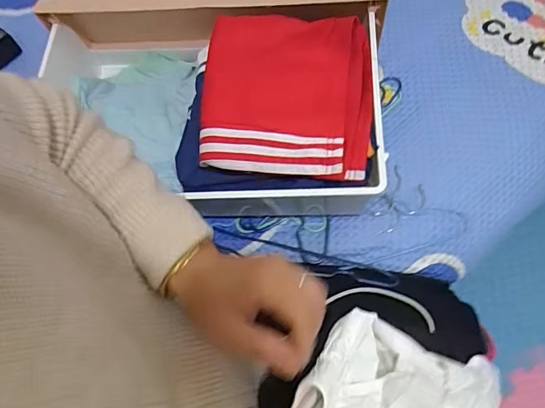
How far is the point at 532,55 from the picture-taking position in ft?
2.028

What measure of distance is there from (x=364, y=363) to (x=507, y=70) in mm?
491

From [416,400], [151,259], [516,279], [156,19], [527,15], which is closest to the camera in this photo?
[151,259]

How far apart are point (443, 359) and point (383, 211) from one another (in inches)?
7.73

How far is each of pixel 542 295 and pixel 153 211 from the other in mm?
929

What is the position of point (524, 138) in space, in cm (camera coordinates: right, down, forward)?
(36.5, -9.7, 60.4)

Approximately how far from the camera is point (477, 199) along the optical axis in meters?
0.590

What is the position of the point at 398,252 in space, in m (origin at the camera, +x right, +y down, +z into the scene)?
(0.166, 0.061, 0.573)

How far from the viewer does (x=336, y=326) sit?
385 mm

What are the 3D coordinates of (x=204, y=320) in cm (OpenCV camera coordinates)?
(-5.1, 8.5, 34.3)

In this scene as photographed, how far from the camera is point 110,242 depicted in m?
0.329

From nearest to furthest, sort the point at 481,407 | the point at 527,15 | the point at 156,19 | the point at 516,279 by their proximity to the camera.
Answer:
the point at 481,407
the point at 156,19
the point at 527,15
the point at 516,279

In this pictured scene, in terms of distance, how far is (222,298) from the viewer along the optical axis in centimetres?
33.8

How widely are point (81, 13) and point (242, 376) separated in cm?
48.5

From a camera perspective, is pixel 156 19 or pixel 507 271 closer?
pixel 156 19

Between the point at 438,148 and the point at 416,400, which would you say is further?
the point at 438,148

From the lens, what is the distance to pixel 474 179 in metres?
0.594

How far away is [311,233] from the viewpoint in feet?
1.937

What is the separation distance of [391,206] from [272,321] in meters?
0.311

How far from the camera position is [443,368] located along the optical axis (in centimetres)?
43.9

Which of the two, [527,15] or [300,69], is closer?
[300,69]

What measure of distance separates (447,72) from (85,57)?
21.90 inches

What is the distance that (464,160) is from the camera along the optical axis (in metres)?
0.597
